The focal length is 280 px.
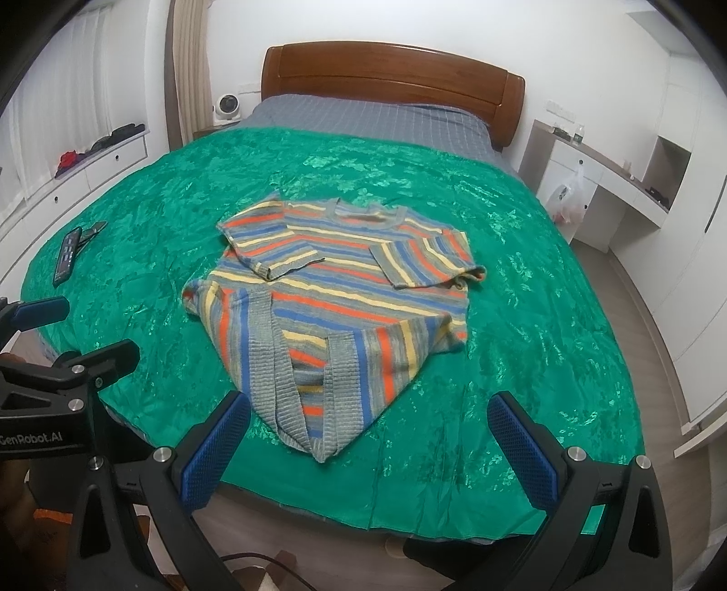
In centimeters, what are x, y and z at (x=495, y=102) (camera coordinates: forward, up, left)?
(130.7, 135.5, -84.0)

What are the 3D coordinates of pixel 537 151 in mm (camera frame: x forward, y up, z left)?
(1391, 1066, -1148)

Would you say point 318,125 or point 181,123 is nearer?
point 318,125

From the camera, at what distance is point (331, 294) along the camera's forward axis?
343 mm

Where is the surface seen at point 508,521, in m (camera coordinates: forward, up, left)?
(0.192, -0.215, -0.142)

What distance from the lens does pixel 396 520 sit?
7.94 inches

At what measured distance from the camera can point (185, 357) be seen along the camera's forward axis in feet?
0.880

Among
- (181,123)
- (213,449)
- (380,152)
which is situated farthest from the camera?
(181,123)

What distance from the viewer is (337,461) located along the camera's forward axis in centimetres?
22.7

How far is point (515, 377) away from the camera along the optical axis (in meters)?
0.294

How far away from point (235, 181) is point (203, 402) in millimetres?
551

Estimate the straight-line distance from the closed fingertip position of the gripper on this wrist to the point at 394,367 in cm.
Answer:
13.6

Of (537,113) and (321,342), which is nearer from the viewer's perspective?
(321,342)

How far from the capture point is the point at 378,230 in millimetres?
465

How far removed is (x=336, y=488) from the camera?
21.4 centimetres

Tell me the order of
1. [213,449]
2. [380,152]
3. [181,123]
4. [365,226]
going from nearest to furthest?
[213,449] → [365,226] → [380,152] → [181,123]

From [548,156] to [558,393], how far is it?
1659mm

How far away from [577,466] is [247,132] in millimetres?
1417

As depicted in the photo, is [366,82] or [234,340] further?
[366,82]

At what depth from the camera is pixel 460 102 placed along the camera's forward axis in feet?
4.449

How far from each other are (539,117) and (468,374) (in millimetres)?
2135

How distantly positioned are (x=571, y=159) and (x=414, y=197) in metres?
1.409

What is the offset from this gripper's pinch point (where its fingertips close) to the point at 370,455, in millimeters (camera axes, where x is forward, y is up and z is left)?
(103, -99, -2)

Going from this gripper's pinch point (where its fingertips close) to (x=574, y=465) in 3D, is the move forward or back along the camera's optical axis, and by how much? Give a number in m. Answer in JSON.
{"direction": "back", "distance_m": 0.074}

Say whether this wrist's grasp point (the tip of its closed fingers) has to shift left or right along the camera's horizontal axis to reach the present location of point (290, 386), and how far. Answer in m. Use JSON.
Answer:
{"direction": "left", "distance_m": 0.074}

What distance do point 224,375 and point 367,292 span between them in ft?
0.659

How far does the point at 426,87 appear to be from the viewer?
1.333 meters
